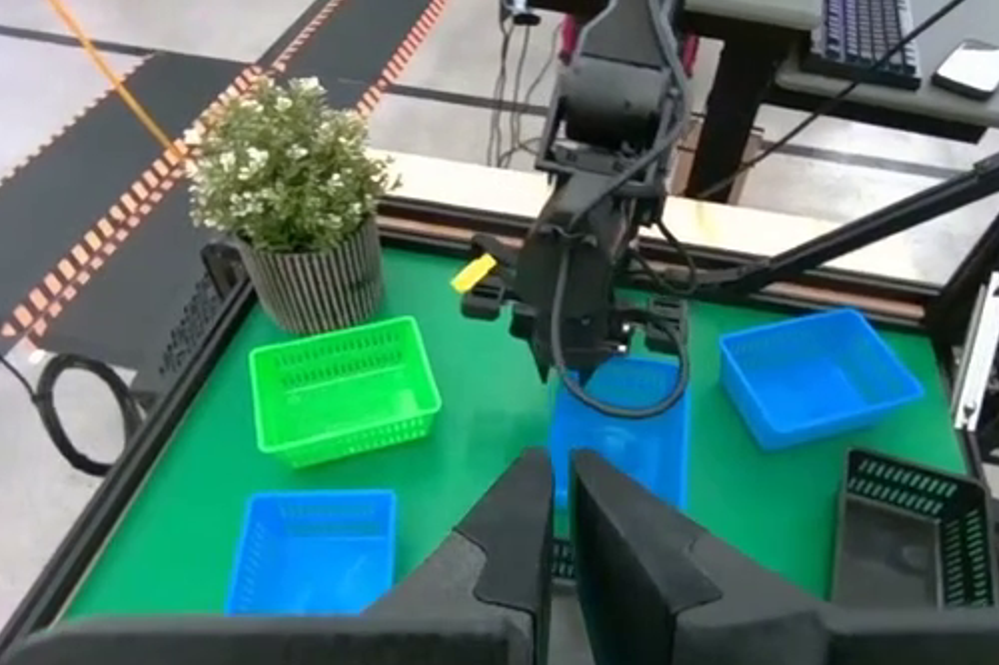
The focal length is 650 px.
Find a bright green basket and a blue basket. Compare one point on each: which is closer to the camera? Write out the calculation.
Bright green basket: pixel (340, 382), depth ≈ 62.2 cm
Blue basket: pixel (318, 536), depth ≈ 52.1 cm
Compare the depths: 52.1 < 62.2
Closer to the camera: blue basket
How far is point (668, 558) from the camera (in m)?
0.066
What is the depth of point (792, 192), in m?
2.069
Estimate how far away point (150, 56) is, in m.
2.486
